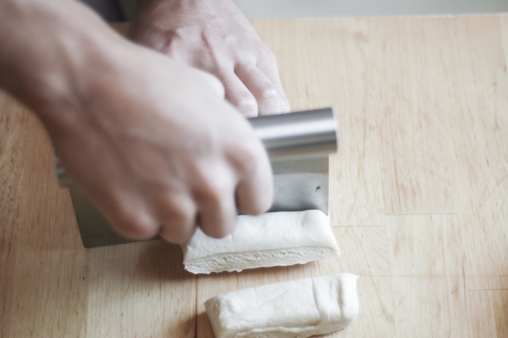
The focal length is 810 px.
Measure the bench scraper located at (285, 155) to the dough piece located at (263, 243), straight line. Say it as you would aloud.
Answer:
seven centimetres
Measure the spot at (403, 69) to the scraper handle located at (297, 133), straight line. Say it as you would aloud.
Answer:
seventeen centimetres
Measure the spot at (471, 81) to the spot at (410, 42), straight line. Say it as you would aloud.
Answer:
five centimetres
Camera-to-scraper handle range? Say it as you would aloud.
Answer:
forty-two centimetres
At what distance from the camera does the spot at (403, 69) appear? Say it as you would aloud.
Answer:
fifty-six centimetres
Is the bench scraper located at (285, 155) in front of the spot at (471, 81), as seen from the camera? Answer yes or no.
Answer:
yes
I need to know which of the dough piece located at (263, 243) and the spot at (410, 42) is farther from the camera.
Answer:
the spot at (410, 42)
How far is the spot at (463, 201) from me, looking through this camera? Say it as you would aloud.
Answer:
fifty centimetres
